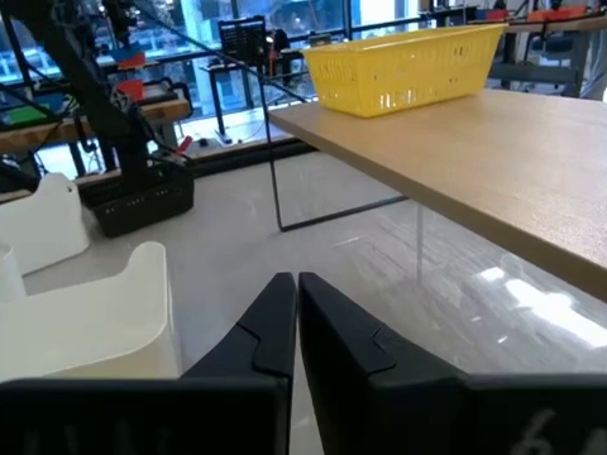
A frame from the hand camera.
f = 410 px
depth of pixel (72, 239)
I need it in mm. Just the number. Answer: 511
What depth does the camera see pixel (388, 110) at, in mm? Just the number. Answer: 368
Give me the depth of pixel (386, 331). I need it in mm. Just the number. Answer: 75
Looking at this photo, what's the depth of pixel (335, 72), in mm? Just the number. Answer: 379
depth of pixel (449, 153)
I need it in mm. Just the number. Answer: 252
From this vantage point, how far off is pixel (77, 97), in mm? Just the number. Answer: 597
